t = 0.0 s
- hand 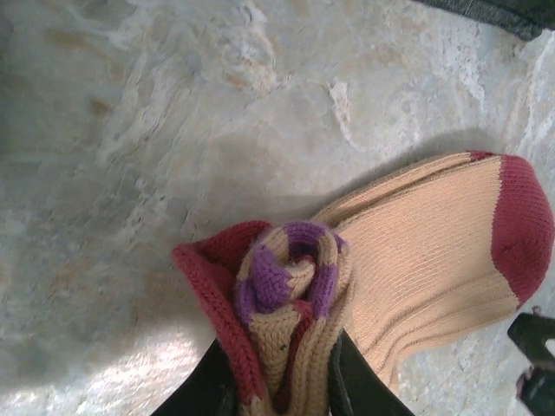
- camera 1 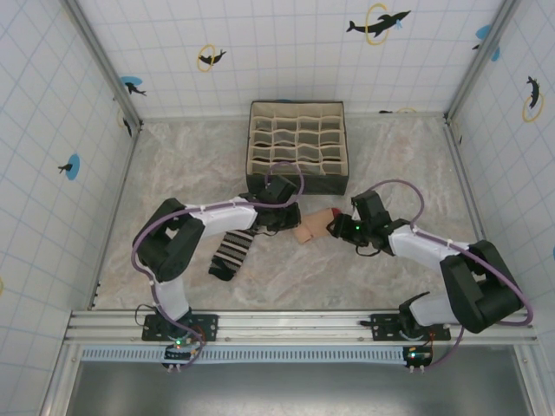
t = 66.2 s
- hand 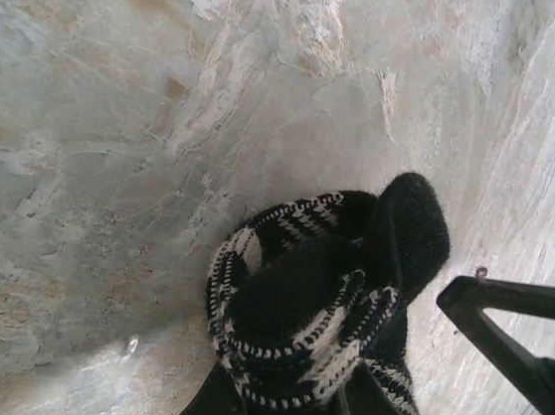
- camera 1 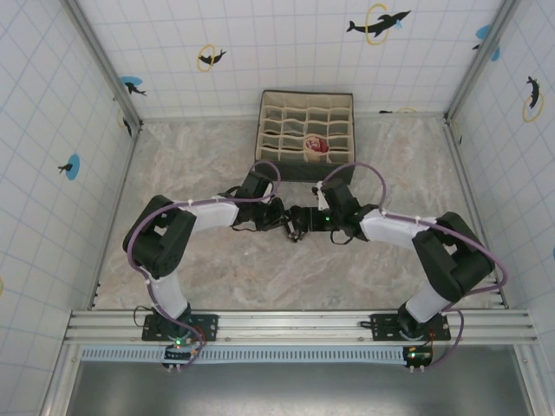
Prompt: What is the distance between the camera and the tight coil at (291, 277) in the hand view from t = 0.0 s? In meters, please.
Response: 0.076

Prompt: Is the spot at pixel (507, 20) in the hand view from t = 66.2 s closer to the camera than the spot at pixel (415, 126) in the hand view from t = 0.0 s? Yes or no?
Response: no

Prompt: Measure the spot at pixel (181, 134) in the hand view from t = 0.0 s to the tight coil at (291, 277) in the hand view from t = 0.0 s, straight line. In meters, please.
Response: 0.055

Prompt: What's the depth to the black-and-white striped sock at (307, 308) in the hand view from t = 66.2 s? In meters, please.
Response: 0.076

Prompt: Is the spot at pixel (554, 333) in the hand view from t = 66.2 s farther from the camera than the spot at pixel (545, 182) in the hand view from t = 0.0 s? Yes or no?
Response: yes

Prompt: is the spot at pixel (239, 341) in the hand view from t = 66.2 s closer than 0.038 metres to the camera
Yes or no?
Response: no

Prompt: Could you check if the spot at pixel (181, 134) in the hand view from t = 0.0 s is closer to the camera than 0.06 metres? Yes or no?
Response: no

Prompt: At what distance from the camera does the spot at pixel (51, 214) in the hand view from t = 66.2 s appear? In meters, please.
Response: 0.076

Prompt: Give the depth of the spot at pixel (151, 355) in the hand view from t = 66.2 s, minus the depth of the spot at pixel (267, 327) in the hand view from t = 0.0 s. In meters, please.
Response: 0.030

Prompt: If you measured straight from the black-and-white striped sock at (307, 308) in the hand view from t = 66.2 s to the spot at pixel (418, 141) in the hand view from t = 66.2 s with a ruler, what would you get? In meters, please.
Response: 0.104

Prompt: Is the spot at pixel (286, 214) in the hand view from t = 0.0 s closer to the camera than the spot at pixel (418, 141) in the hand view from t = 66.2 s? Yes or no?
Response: yes

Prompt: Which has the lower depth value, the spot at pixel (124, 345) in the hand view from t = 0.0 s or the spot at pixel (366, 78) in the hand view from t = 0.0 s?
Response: spot at pixel (124, 345) in the hand view from t = 0.0 s

